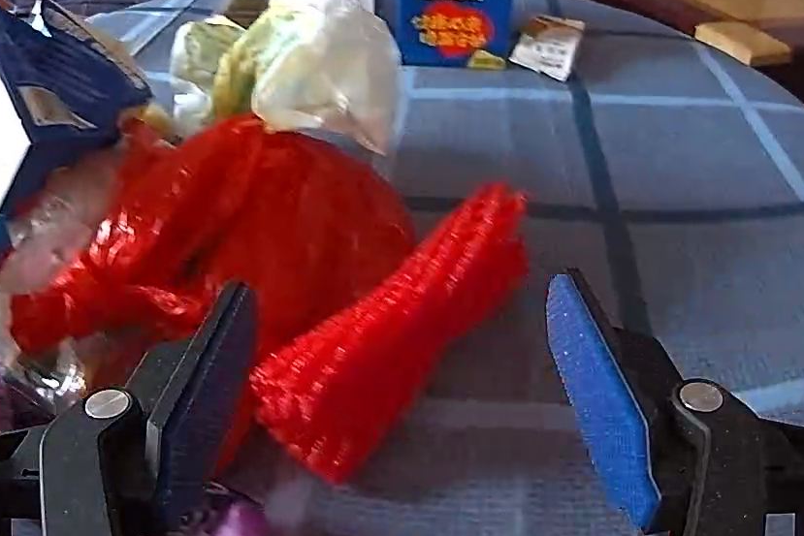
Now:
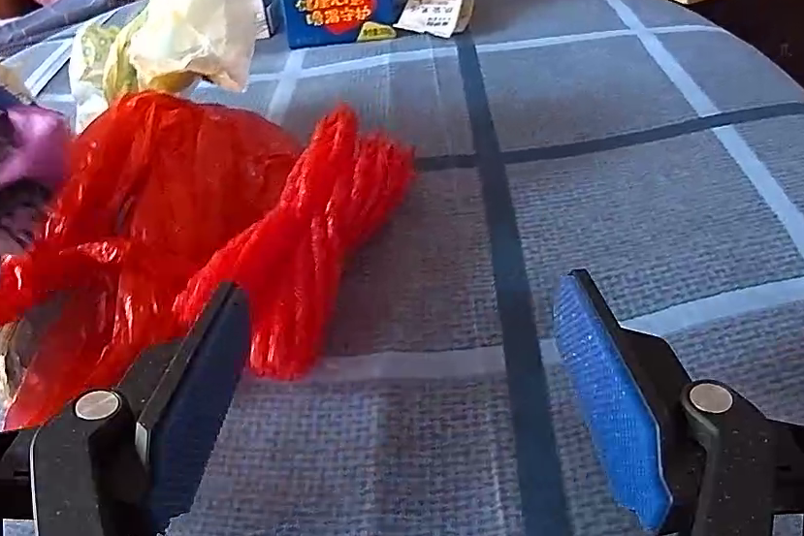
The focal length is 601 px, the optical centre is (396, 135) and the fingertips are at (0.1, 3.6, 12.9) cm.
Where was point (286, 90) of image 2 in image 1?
[400, 113]
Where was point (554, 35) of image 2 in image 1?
[662, 95]
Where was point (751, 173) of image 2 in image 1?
out of view
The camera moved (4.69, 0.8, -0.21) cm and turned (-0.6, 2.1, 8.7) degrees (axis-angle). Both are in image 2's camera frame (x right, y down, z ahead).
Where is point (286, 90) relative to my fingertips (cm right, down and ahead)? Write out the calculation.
Same point in image 1: (400, 113)
Lens distortion: small
With the camera's turn undone = (400, 113) rotated by (0.6, -2.1, -8.7) degrees = (374, 108)
Disparity in x = 374 − 286 = 88 px
Pixels from centre = 374 − 396 = -22 px
Depth = (focal length × move right − pixels from centre × move ahead) ÷ disparity = (601 × 4.69 − (-22) × (-0.21)) ÷ 88 = (2818.69 − 4.62) ÷ 88 = 2814.07 ÷ 88 = 32.0 cm
Right of the camera = (x − centre x) × depth ÷ focal length = (286 − 396) × 32.0 ÷ 601 = -5.9 cm
Down from the camera = (y − centre y) × depth ÷ focal length = (90 − 135) × 32.0 ÷ 601 = -2.4 cm
Offset = (right, down, depth) − fingertips = (-5.9, -2.4, 32.0) − (0.1, 3.6, 12.9) = (-6.0, -6.0, 19.1) cm
Would closing now pinch that exact spot? no
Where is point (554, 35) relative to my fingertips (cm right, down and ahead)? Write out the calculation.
Same point in image 1: (662, 95)
Lens distortion: too large to triangulate
Estimated depth ≈ 33.7 cm
Right of the camera ≈ 9.2 cm
Down from the camera ≈ -5.8 cm
Offset = (right, down, depth) − fingertips = (9.2, -5.8, 33.7) − (0.1, 3.6, 12.9) = (9.1, -9.4, 20.8) cm
Would closing now pinch that exact spot? no
